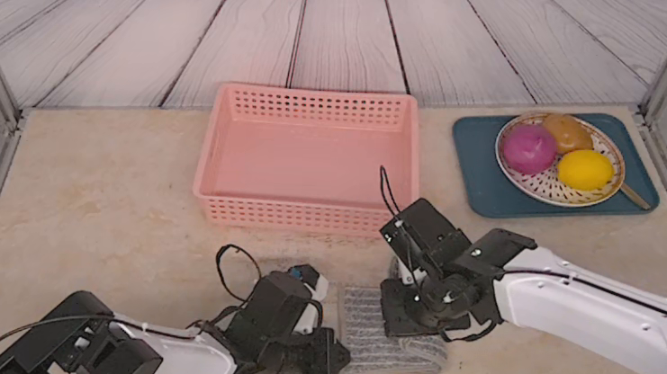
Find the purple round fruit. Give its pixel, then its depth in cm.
(526, 146), 108.9 cm
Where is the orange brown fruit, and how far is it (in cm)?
(566, 132), 111.8 cm
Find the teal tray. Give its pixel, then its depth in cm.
(474, 138), 117.7 cm
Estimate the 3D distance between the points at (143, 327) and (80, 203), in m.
0.600
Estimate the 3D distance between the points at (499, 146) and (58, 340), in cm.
81.8
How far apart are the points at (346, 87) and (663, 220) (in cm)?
56.7
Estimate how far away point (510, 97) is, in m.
1.262
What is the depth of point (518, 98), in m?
1.265
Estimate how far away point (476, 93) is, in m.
1.254
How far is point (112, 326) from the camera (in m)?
0.548
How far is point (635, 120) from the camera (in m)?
1.237
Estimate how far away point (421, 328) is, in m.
0.788
